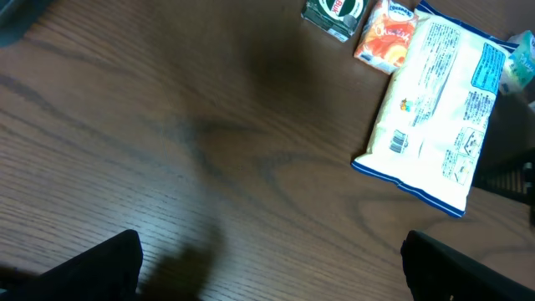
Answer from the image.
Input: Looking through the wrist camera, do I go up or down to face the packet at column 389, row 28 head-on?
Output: That's a move up.
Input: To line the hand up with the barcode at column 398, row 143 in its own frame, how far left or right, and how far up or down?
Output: You'd move 141 mm right and 50 mm down.
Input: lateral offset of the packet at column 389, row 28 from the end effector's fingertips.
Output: It comes to 134 mm right.
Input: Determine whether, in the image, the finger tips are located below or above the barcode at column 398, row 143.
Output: In the image, the finger tips are below the barcode at column 398, row 143.
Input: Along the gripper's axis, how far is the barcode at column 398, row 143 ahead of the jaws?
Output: Looks like 198 mm.
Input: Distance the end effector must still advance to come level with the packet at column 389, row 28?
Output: About 260 mm along the axis.
